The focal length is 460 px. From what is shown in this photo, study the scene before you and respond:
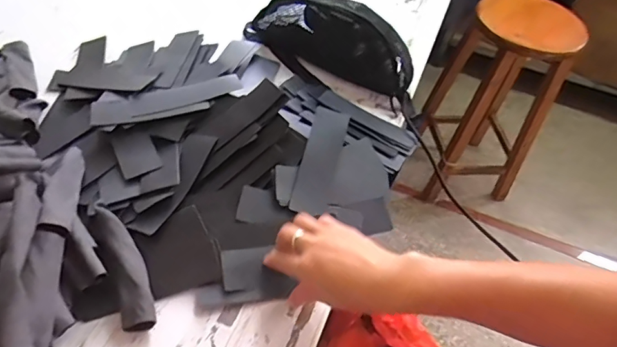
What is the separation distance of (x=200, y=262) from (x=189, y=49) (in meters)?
0.37

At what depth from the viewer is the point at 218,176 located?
558mm

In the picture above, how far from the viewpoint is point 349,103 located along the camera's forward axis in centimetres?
70.4

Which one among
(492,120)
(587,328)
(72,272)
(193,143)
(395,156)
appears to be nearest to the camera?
(587,328)

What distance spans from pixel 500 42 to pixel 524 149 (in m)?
0.48

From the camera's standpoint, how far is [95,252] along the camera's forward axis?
18.58 inches

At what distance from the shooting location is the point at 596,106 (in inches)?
77.09

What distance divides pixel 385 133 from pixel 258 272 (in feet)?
0.94

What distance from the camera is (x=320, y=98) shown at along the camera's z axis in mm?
687

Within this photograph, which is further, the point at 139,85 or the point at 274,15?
the point at 274,15

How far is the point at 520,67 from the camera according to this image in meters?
1.95

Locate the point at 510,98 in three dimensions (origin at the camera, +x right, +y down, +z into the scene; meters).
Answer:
(0.873, -0.327, 2.033)

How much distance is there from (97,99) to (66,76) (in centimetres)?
10.5

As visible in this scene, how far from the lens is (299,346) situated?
47.1cm

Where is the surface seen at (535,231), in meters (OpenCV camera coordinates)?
(0.761, 0.194, 1.586)

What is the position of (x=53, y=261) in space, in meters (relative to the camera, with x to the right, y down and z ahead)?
(-0.231, 0.080, 0.414)

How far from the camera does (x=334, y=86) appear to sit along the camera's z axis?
729 millimetres

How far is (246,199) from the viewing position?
547 mm

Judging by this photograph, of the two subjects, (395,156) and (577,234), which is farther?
(577,234)

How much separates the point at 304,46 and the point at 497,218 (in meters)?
1.12

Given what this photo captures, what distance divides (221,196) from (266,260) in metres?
0.10

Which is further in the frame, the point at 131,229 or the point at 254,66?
the point at 254,66

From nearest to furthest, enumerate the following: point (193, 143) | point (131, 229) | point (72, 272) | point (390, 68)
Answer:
1. point (72, 272)
2. point (131, 229)
3. point (193, 143)
4. point (390, 68)
